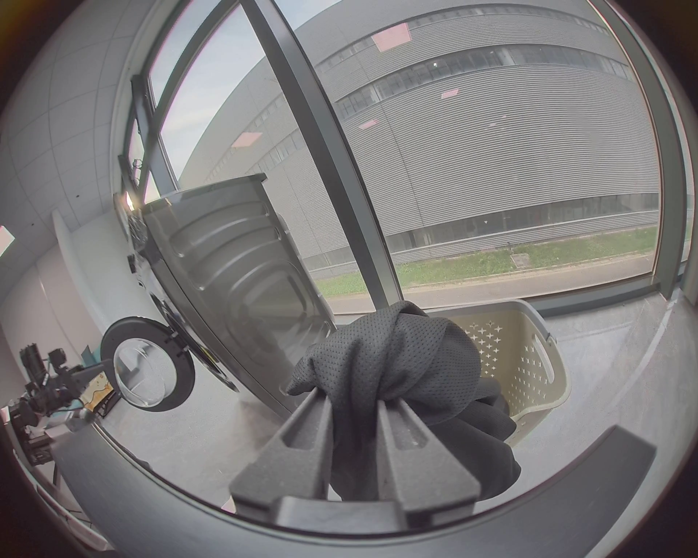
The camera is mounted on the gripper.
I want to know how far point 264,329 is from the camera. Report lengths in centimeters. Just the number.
47.3

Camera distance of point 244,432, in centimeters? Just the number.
64.3

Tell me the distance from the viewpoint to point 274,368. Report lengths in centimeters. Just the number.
47.6

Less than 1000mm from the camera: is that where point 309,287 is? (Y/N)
Y.

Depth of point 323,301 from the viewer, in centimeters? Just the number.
70.1

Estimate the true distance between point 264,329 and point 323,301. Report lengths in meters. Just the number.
0.268

